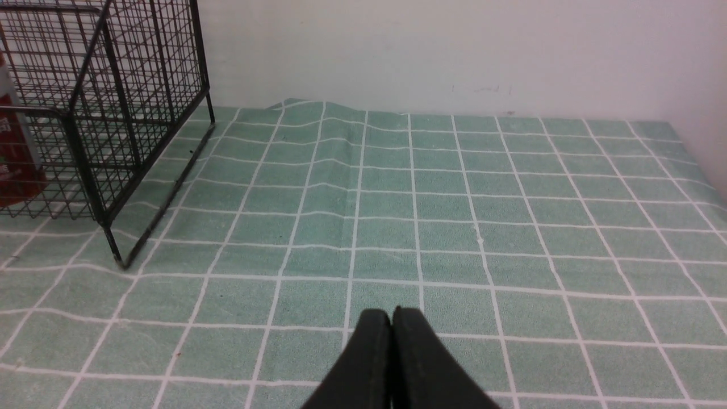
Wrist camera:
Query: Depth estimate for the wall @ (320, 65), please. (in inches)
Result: 22.3 inches
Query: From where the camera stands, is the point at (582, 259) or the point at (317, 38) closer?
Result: The point at (582, 259)
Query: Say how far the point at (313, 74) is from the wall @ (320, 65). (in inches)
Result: 0.5 inches
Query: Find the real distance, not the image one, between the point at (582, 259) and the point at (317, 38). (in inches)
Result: 13.7 inches
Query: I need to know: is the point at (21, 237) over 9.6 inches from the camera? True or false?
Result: True
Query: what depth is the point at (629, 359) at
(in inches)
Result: 12.8 inches
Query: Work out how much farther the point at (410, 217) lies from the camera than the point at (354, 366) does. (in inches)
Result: 13.6 inches
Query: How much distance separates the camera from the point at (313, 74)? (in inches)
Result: 22.6 inches
